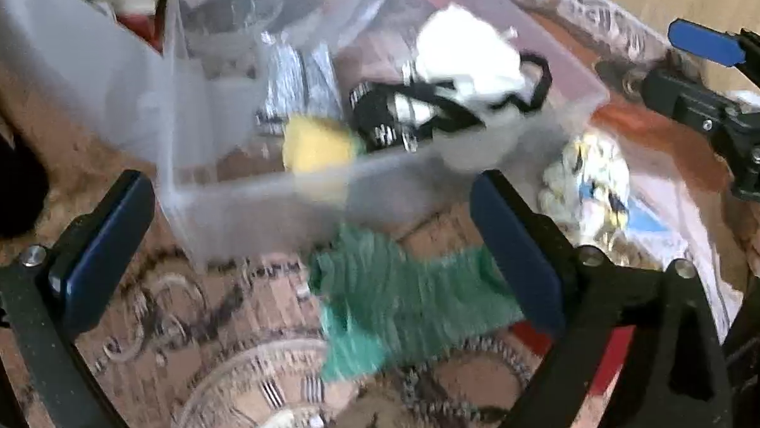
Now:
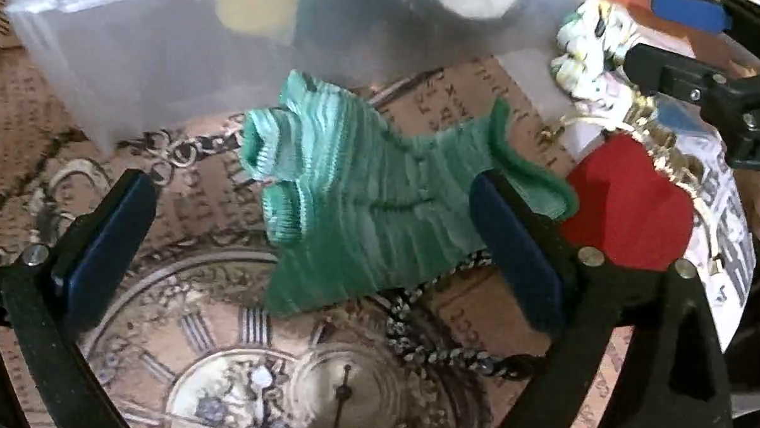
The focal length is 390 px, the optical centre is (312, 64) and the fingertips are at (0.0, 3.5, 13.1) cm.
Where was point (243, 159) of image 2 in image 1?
[306, 282]
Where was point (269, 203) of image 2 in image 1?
[326, 311]
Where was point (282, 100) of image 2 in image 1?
[336, 245]
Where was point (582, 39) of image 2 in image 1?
[561, 177]
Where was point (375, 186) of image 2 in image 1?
[397, 300]
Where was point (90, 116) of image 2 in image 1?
[191, 249]
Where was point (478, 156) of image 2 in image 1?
[471, 277]
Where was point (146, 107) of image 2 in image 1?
[231, 242]
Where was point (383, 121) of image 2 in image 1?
[404, 257]
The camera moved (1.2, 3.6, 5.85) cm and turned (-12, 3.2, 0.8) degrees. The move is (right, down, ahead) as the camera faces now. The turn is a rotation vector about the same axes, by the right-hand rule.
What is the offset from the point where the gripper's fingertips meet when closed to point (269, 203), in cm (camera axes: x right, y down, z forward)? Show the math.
Match in image 1: (326, 311)
Lens distortion: too large to triangulate
Depth by eye ≈ 11.2 cm
Right of the camera ≈ -1.3 cm
Down from the camera ≈ 4.2 cm
Offset = (right, down, depth) − fingertips = (-1.3, 4.2, 11.2) − (0.0, 3.5, 13.1) = (-1.3, 0.7, -1.9) cm
Between the fingers? yes
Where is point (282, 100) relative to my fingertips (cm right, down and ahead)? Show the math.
Match in image 1: (336, 245)
Lens distortion: too large to triangulate
Depth by eye ≈ 13.1 cm
Right of the camera = (x − centre x) × depth ÷ focal length = (282 − 312) × 13.1 ÷ 390 = -1.0 cm
Down from the camera = (y − centre y) × depth ÷ focal length = (100 − 64) × 13.1 ÷ 390 = 1.2 cm
Offset = (right, down, depth) − fingertips = (-1.0, 1.2, 13.1) − (0.0, 3.5, 13.1) = (-1.0, -2.3, 0.0) cm
Between the fingers? no
